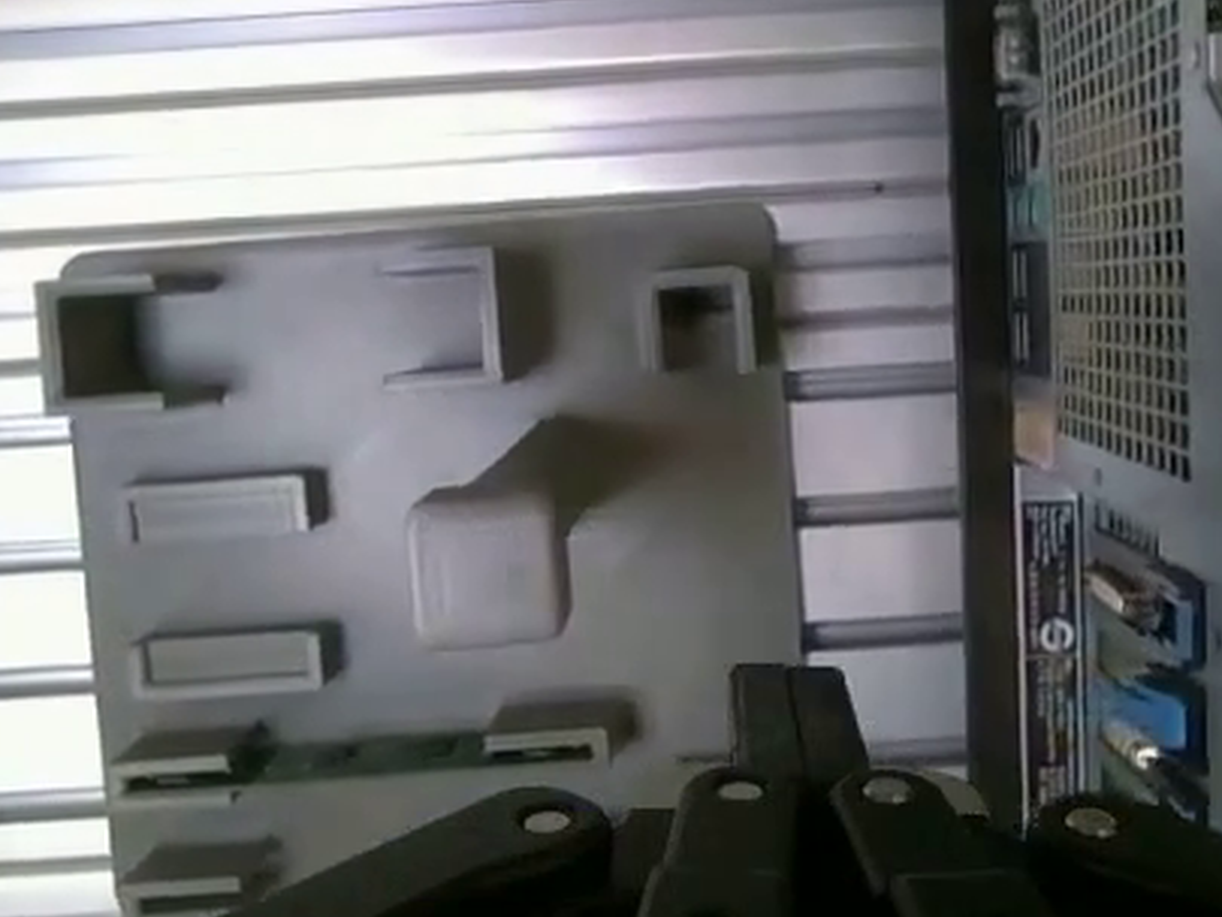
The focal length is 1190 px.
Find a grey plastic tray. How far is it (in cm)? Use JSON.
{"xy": [435, 502], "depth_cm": 22.6}
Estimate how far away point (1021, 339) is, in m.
0.340
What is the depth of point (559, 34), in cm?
36.5
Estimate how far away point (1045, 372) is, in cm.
31.9
